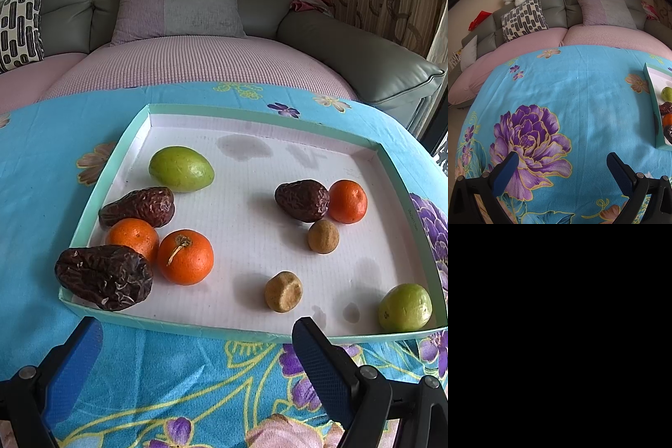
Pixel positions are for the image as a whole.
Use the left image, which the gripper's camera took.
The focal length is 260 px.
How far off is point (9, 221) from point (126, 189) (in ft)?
0.41

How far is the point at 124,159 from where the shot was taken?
0.22 meters

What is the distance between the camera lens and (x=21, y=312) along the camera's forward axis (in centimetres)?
13.5

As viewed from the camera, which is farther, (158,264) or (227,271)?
(227,271)

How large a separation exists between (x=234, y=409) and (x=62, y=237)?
18.3 cm

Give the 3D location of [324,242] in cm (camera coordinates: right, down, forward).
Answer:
(7.6, 1.2, 18.1)

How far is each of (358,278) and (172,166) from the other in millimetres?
176

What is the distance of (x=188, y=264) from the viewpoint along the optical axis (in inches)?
5.89

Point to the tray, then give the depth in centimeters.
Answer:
[113,162], 20.4 centimeters

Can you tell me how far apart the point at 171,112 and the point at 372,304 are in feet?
0.91

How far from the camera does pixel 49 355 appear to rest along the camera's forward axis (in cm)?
6.5

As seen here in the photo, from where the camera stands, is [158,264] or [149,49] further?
[149,49]

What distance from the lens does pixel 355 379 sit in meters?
0.06

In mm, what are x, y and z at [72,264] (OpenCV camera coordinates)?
(-83, 21, 121)

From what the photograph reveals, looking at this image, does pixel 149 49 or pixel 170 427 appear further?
pixel 149 49

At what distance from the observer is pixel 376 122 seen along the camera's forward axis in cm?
39.1

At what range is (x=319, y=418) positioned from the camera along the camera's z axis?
0.12 m

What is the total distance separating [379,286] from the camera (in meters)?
0.18
